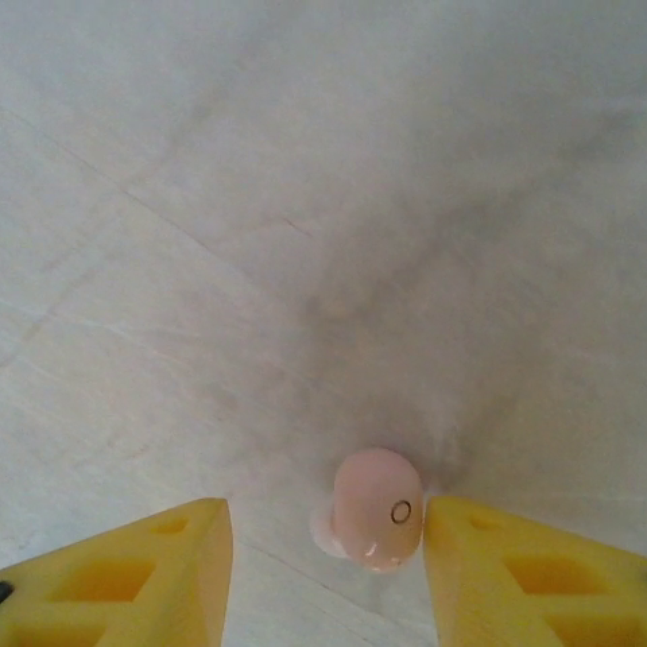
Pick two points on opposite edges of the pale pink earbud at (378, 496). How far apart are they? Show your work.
True size ≈ 2.1 cm
Edges: (355, 562), (394, 451)
Apparent size = √((394 - 355)² + (562 - 451)²) = 118 px
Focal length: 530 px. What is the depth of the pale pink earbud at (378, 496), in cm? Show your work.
Depth = focal length × true size / apparent size = 530 × 2.1 / 118 = 9.4 cm
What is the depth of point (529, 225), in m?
0.074
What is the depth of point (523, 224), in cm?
7.4
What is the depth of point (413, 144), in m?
0.075
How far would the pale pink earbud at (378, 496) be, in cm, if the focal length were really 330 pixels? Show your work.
Depth = focal length × true size / apparent size = 330 × 2.1 / 118 = 5.9 cm
